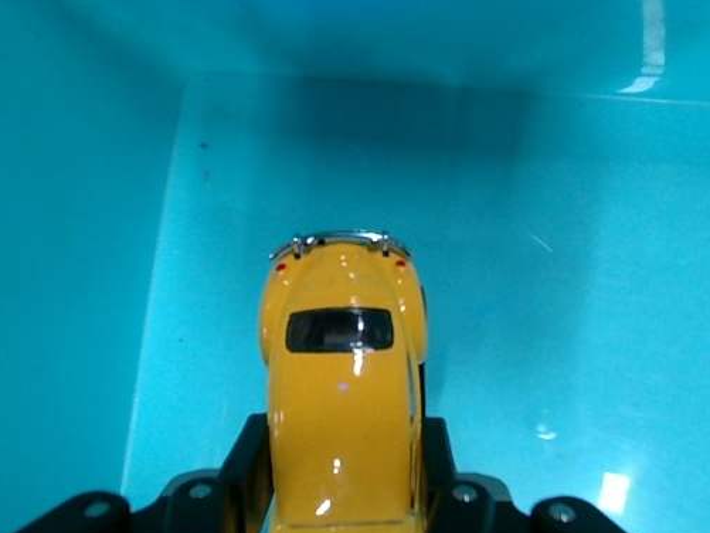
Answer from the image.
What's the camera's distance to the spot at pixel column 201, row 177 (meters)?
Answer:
It's roughly 0.21 m from the lens.
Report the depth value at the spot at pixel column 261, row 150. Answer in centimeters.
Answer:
21 cm from the camera.
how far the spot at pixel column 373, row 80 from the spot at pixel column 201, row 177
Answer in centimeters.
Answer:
Best guess: 7 cm.
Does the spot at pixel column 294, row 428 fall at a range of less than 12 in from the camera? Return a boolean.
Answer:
True
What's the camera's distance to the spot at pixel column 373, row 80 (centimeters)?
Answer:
Roughly 20 cm from the viewpoint.
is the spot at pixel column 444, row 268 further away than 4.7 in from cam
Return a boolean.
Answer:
True
